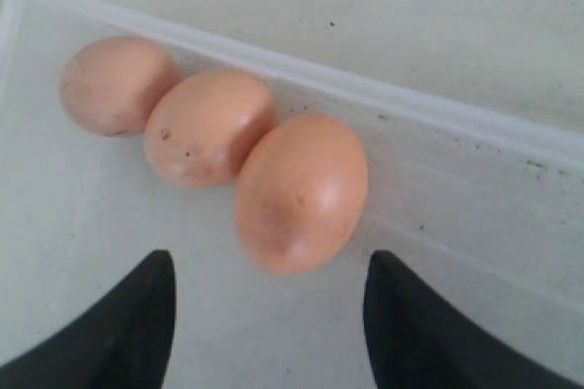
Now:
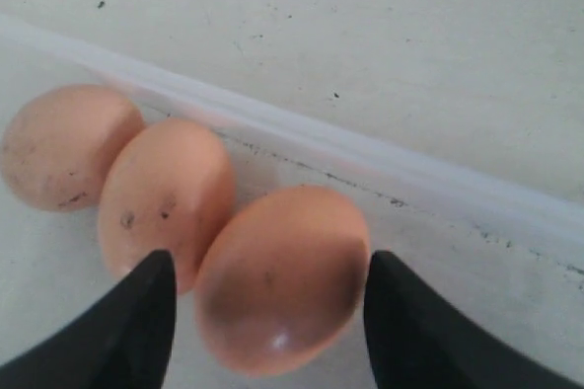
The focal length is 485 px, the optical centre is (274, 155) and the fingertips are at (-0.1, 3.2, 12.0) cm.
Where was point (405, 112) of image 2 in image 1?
[394, 34]
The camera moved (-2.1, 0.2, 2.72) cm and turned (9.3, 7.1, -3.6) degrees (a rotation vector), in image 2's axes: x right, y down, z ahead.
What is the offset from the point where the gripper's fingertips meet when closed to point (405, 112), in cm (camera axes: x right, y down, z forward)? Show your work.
Same point in image 1: (394, 34)
Lens distortion: small
Without the rotation = (394, 34) rotated by (-9.3, -7.1, 3.6) degrees = (334, 122)
Shift in x = 334 - 405 = -71 px
Pixels from centre = 334 - 274 = 60 px
Depth = (focal length · move right - pixels from centre · move ahead) / shift = (485 · (-2.1) - 60 · 2.72) / (-71) = (-1018.5 - 163.2) / (-71) = -1181.7 / (-71) = 16.6 cm
Right of the camera = (x - centre x) · depth / focal length = (405 - 274) · 16.6 / 485 = 4.5 cm
Down from the camera = (y - centre y) · depth / focal length = (112 - 155) · 16.6 / 485 = -1.5 cm
Offset = (right, down, depth) - fingertips = (4.5, -1.5, 16.6) - (-0.1, 3.2, 12.0) = (4.6, -4.7, 4.6) cm
Between the fingers? no
